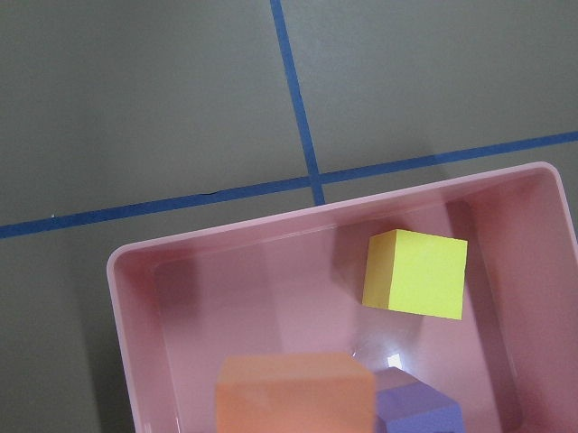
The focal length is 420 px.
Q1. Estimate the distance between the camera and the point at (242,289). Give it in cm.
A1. 36.5 cm

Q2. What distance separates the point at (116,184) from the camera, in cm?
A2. 36.1 cm

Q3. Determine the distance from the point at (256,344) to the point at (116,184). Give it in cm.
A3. 18.3 cm

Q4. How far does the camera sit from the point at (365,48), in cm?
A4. 41.3 cm

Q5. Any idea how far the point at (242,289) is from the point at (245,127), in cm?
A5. 14.7 cm

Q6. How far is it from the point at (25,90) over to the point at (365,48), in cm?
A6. 31.2 cm

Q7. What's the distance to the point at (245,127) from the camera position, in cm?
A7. 38.5 cm

